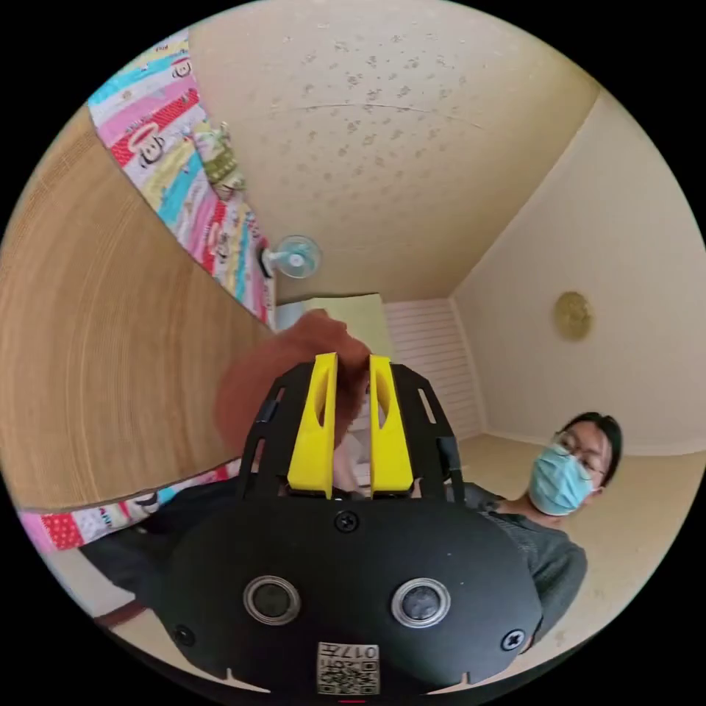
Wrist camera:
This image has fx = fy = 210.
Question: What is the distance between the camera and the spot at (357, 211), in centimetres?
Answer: 148.7 centimetres

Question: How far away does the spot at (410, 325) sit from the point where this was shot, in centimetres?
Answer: 311.0 centimetres

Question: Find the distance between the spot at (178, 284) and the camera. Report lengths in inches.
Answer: 21.8 inches

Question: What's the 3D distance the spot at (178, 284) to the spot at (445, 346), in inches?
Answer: 128.1 inches

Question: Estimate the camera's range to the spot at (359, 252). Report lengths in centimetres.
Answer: 203.7 centimetres

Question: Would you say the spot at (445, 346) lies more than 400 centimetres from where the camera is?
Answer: No

